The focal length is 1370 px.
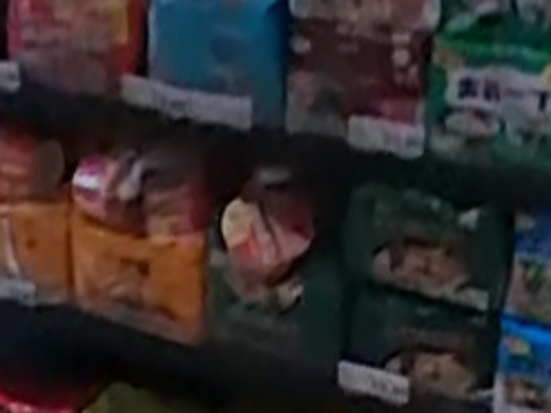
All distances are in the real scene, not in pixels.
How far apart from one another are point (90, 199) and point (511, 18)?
578 millimetres

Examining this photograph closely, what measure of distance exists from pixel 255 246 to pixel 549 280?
1.140 ft

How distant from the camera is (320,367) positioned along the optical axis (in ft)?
5.258

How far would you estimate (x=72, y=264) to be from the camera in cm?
166.5

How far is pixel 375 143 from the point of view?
1497mm

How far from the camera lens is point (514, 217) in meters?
1.389

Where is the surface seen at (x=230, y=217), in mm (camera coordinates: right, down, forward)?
(-51, 13, 1553)

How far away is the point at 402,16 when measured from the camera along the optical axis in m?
1.428

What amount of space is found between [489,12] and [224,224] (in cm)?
37.5

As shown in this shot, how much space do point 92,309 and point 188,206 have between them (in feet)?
0.654

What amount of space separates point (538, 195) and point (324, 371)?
375 mm

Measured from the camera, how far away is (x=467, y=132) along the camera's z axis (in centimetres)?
142.8

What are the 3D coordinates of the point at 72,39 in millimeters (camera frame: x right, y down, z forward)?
(-230, -189, 1557)

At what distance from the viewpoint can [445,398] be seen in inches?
58.78

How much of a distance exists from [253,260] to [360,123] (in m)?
0.196

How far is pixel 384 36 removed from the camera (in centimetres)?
143.8

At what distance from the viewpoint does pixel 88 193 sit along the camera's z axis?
5.457 ft

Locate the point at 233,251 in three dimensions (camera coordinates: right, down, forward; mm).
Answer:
(-48, 50, 1544)
